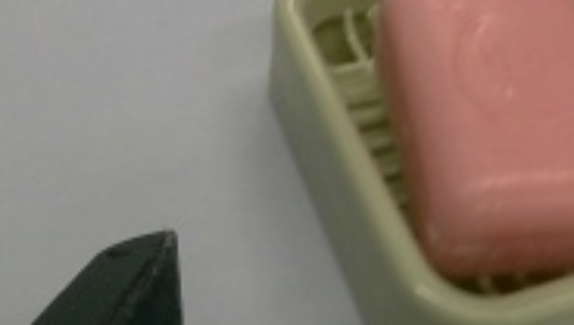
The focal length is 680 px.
Could you estimate how far the spot at pixel [453, 320] is from the camera? No need to be exact.
Answer: ~13cm
Judging from the image, how far is the spot at pixel [107, 198] from the soap at [519, 120]? No need to be exact.
Answer: ~11cm
Distance of the spot at pixel [288, 4] relative to the spot at pixel [563, 1]? No need to be exact.
Answer: ~7cm
